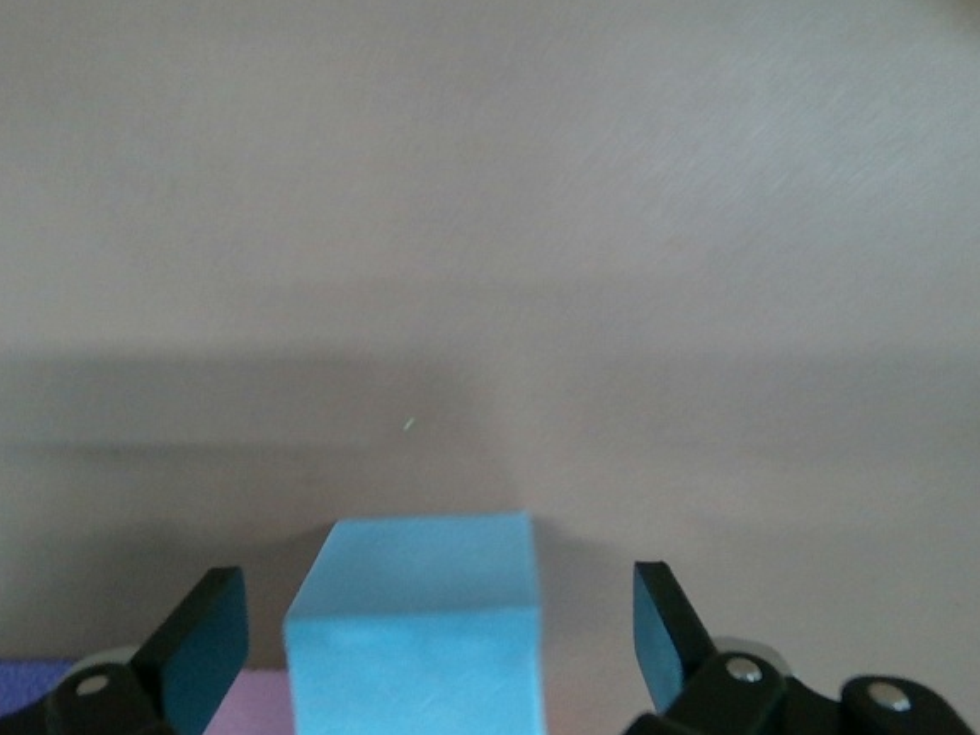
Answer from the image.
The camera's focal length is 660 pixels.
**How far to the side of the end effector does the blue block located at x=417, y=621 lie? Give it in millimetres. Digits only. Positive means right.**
-3

